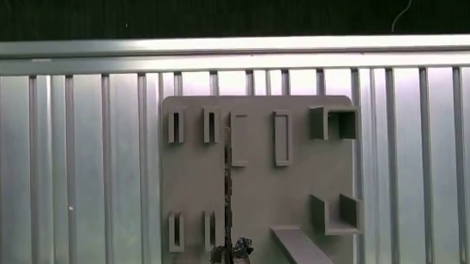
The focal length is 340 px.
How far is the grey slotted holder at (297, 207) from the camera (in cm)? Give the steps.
Actual size ≈ 20.8 cm
Edges: (161, 195), (352, 195)
Size in pixels = 352 − 161 = 191 px
Depth = focal length × actual size / size in pixels = 340 × 20.8 / 191 = 37.0 cm
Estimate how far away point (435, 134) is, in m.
0.382
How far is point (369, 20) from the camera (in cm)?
123.5
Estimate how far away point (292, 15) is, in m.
1.212
